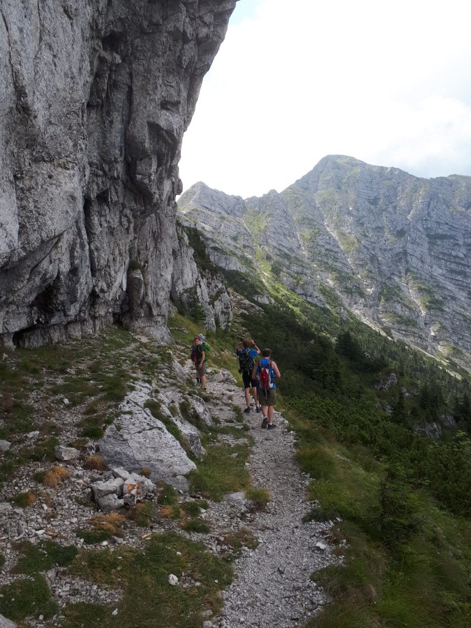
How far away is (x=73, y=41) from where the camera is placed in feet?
55.8

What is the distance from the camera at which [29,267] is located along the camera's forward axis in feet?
53.0

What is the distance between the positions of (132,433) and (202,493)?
115 inches

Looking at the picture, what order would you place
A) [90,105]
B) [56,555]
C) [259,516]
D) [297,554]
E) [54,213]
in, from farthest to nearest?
1. [90,105]
2. [54,213]
3. [259,516]
4. [297,554]
5. [56,555]

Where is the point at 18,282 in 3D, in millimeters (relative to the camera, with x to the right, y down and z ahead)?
(-10189, -1484, 16000)

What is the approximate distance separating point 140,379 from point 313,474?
9071mm

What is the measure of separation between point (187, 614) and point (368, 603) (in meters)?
3.27

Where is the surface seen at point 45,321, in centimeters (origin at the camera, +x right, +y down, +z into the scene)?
(-1092, 44, 1958)

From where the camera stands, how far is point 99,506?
7914 millimetres

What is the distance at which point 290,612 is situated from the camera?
6043 mm

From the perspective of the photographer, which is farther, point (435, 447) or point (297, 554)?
point (435, 447)

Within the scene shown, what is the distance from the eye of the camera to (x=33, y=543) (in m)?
6.41

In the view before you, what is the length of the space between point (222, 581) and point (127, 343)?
70.5ft

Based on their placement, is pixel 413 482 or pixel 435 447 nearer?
pixel 413 482

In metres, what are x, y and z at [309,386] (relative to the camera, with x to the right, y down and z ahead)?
(8.58, 8.44, 39.53)

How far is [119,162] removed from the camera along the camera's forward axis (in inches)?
1061

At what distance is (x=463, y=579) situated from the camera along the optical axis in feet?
25.2

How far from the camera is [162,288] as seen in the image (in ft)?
123

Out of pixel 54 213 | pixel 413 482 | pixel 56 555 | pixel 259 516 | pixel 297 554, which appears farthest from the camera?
pixel 54 213

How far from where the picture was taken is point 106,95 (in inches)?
985

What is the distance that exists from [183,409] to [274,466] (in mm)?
4789

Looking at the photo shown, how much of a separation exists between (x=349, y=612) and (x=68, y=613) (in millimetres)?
4502

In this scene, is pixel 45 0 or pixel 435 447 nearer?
pixel 45 0
